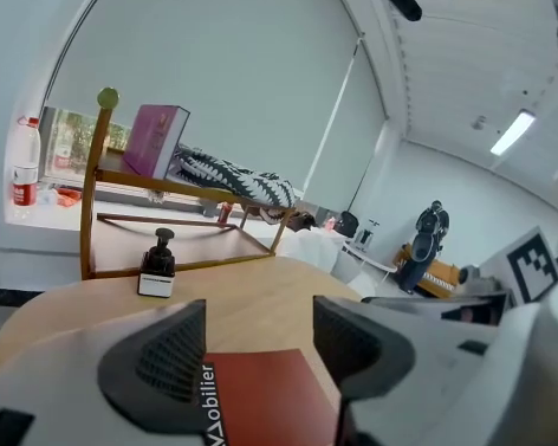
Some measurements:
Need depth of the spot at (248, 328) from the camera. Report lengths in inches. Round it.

From the viewpoint of this photo, the spot at (248, 328) is 13 inches away.

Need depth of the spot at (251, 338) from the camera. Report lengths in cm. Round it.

From the lens, the spot at (251, 338) is about 32 centimetres away.

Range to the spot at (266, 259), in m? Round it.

From the lens, the spot at (266, 259) is about 0.70 metres away.

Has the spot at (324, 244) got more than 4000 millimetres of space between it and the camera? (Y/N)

N

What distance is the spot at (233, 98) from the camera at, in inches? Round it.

In camera coordinates, the spot at (233, 98) has a depth of 31 inches.

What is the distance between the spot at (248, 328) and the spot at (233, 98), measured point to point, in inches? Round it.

A string stretched from the spot at (248, 328) to the spot at (233, 98) would measure 39 inches.

